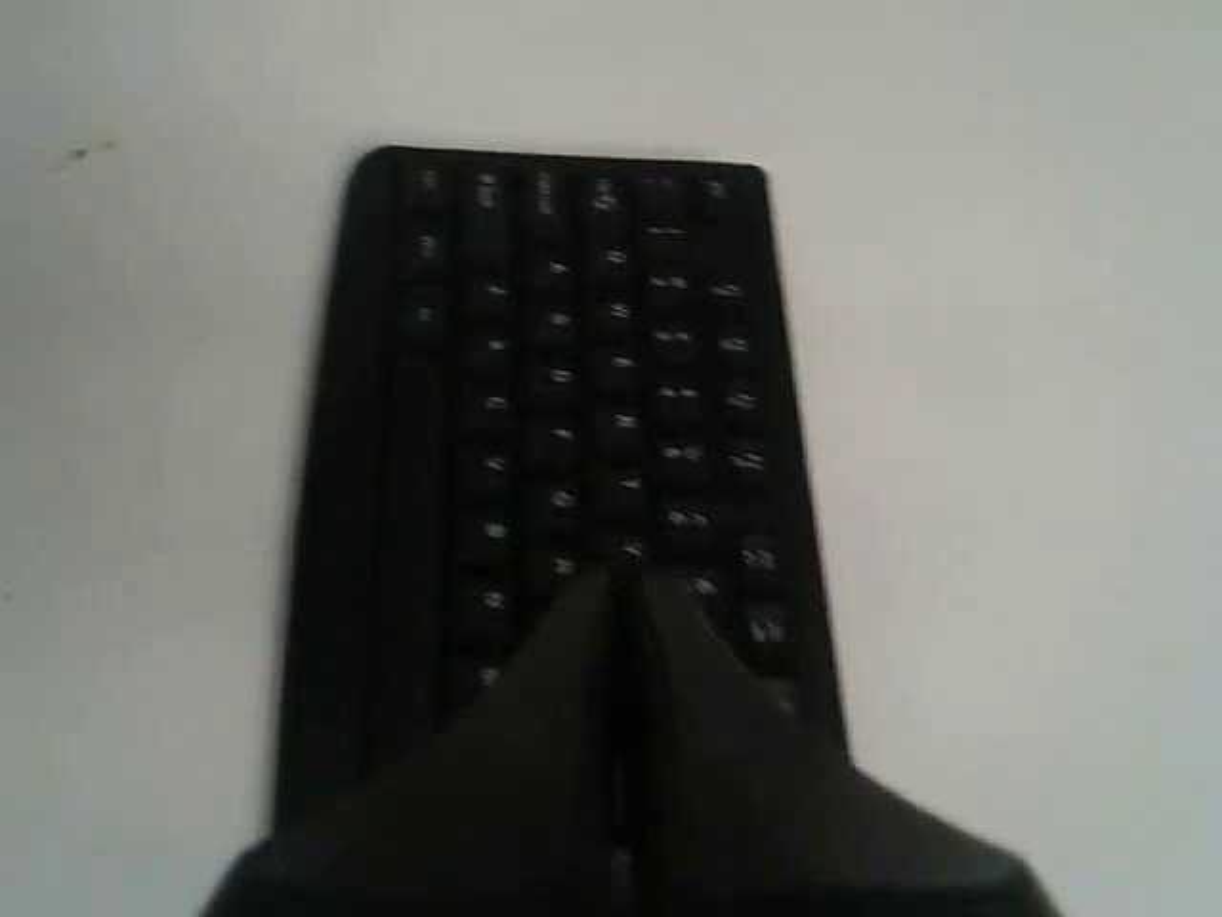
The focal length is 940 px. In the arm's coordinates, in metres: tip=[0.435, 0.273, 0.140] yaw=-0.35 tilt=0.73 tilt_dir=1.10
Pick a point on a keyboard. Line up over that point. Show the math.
Keyboard: at (554, 386)
Where the gripper would land: (544, 737)
Error right in the picture ~ -0.002 m
Error up in the picture ~ 0.096 m
Picture right, in the arm's axes = (cos(yaw), sin(yaw)) = (cos(-0.35), sin(-0.35)) = (0.939, -0.343)
Picture up, in the arm's axes = (-sin(yaw), cos(yaw)) = (0.343, 0.939)
Move = error right * picture right + error up * picture up = -0.002 * (0.939, -0.343) + 0.096 * (0.343, 0.939) = (0.031, 0.091) m
New position = tip + move = (0.435, 0.273) + (0.031, 0.091) = (0.466, 0.364) m
Length of the move = sqrt(0.031**2 + 0.091**2) = 0.096 m
Lined up before moving (within 0.02 m)? 0.096 >= 0.02, so no
